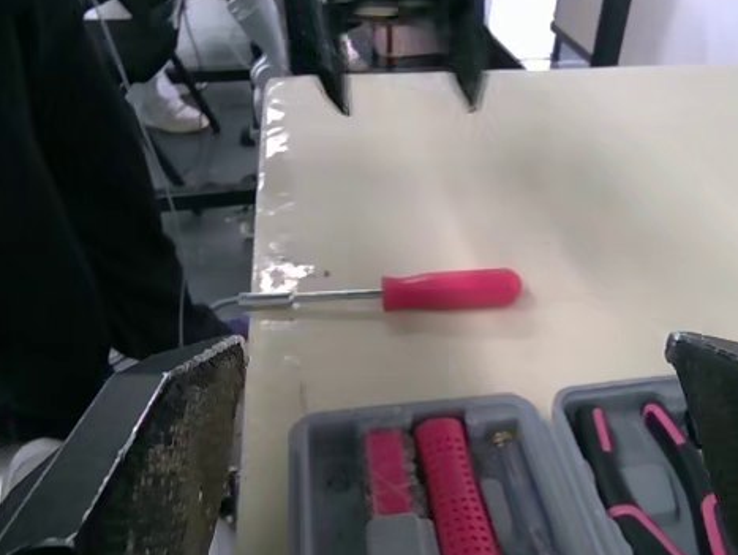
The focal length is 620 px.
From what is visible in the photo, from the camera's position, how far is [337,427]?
11.16 inches

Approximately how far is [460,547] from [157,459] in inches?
7.61

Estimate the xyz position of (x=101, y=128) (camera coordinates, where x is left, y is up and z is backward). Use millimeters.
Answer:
(387, 215, -932)

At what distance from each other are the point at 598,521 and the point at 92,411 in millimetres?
227

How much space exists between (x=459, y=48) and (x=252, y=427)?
24.7 cm

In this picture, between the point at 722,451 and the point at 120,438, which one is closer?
the point at 120,438

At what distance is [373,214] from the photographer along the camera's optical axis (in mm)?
469

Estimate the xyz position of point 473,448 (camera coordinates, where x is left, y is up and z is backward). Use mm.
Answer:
(-48, -79, -279)

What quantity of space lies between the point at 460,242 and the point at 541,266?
0.059 m

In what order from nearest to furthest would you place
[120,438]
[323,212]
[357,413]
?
[120,438] < [357,413] < [323,212]

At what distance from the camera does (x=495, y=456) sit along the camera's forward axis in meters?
0.274

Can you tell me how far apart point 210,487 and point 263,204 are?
0.416 meters

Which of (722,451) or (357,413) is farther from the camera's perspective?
(357,413)

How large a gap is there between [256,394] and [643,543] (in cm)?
19.7

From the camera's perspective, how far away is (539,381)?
0.327 metres

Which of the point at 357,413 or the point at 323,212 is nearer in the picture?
the point at 357,413

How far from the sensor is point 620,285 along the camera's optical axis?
0.394 metres

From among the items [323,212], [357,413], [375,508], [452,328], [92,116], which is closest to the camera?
[375,508]

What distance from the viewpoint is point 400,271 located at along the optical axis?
0.411 m

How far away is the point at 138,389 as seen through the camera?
7.0 cm

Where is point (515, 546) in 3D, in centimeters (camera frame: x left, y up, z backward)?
(-5.9, -10.8, -24.0)

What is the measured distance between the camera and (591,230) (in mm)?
446

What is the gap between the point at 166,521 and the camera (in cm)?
6.9
